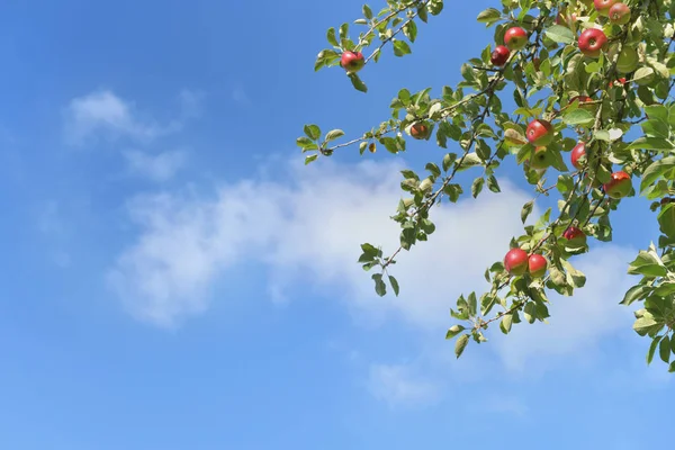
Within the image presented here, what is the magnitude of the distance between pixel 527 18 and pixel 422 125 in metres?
1.00

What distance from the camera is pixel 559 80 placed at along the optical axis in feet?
12.1

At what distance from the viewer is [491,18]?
12.1 ft

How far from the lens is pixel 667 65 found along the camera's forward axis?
9.14 ft

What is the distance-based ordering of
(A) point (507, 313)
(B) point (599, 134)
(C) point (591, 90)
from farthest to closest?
(A) point (507, 313), (C) point (591, 90), (B) point (599, 134)

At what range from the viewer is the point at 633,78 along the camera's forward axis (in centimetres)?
270

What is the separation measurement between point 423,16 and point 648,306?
2.87 metres

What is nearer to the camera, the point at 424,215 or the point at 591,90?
the point at 591,90

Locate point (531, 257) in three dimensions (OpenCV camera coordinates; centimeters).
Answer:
(106, 18, 314)

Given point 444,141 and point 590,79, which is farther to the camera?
point 444,141

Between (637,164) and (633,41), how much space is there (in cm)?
113

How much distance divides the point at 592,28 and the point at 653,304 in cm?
135

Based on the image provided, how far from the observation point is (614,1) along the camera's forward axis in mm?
2771

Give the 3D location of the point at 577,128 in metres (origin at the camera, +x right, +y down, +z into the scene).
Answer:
(1.50, -0.60, 3.58)

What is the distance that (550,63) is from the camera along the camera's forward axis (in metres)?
3.23

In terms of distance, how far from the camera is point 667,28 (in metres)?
3.18

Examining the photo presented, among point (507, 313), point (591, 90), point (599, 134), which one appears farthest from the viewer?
point (507, 313)

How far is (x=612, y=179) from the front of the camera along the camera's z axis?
312cm

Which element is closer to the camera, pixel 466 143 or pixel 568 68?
pixel 568 68

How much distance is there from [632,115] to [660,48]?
806 mm

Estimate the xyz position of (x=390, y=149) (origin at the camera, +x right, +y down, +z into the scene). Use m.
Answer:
(0.42, -0.59, 4.46)

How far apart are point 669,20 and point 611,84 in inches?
36.4

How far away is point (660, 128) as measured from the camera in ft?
7.25
